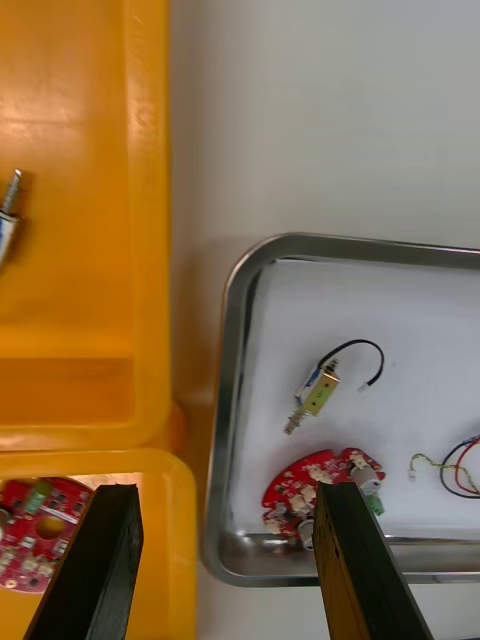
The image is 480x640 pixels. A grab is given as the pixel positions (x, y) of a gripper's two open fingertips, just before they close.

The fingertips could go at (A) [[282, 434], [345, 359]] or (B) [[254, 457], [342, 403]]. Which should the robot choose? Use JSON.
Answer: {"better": "A", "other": "slips"}

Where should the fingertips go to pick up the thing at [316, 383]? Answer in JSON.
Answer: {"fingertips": [[286, 384], [329, 405]]}

